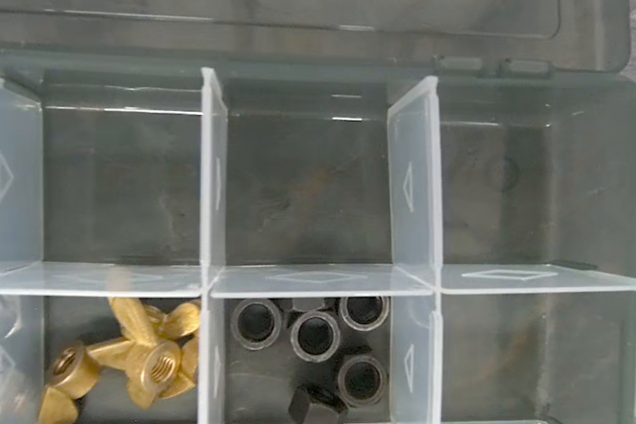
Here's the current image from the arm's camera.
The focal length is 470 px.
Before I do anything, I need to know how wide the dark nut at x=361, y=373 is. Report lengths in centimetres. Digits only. 2.2
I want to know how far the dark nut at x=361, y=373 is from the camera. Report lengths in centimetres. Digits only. 19.9
